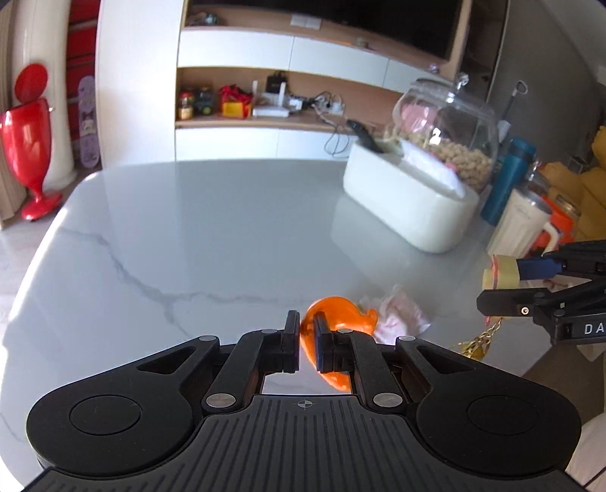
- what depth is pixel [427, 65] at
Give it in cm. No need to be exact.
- 148 cm.
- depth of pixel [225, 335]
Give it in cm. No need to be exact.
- 27 cm.
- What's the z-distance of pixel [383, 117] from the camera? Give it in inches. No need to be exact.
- 68 in.
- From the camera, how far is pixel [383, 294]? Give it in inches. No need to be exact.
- 14 in.
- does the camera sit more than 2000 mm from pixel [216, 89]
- No.
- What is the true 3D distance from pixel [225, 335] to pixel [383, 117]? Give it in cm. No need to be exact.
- 192 cm.
